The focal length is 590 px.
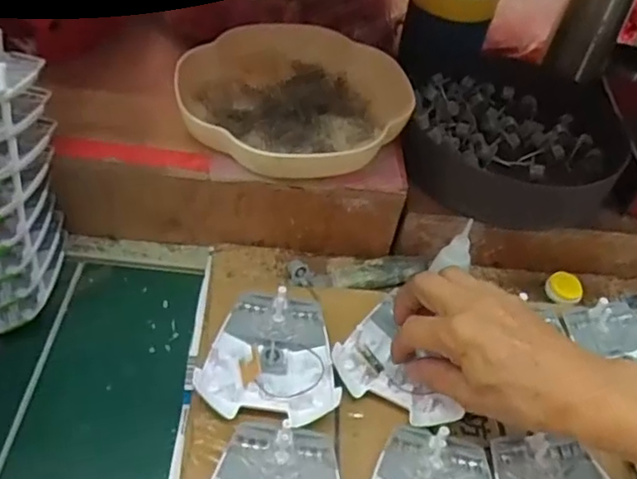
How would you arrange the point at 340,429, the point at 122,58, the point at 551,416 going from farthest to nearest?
the point at 122,58 → the point at 340,429 → the point at 551,416

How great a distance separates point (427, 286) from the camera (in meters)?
0.41

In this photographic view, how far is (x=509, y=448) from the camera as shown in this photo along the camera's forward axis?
42.2cm

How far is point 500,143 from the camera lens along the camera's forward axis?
0.56 m

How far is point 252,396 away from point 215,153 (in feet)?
0.63

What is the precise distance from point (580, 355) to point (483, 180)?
193 mm

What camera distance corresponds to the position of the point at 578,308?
0.52m

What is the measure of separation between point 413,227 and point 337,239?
6.9cm

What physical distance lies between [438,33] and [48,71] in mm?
387

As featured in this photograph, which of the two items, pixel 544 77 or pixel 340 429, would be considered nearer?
pixel 340 429

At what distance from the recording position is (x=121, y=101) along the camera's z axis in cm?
53.1

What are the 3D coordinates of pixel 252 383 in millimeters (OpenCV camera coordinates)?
(-48, 104, 426)

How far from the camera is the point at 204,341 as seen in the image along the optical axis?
0.47 meters

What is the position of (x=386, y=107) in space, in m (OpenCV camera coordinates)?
(0.061, -0.119, 0.530)

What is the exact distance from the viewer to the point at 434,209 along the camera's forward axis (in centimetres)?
51.8

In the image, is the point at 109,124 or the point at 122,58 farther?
the point at 122,58

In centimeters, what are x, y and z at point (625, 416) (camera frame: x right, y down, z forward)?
(16.9, 9.7, 32.4)

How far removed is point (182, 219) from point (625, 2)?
0.47 m

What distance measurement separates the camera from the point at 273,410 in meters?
0.42

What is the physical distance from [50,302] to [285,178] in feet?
0.70

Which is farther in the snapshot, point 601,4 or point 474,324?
point 601,4

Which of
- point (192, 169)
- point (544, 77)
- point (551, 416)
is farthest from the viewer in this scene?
point (544, 77)

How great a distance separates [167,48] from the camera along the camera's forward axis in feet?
1.95
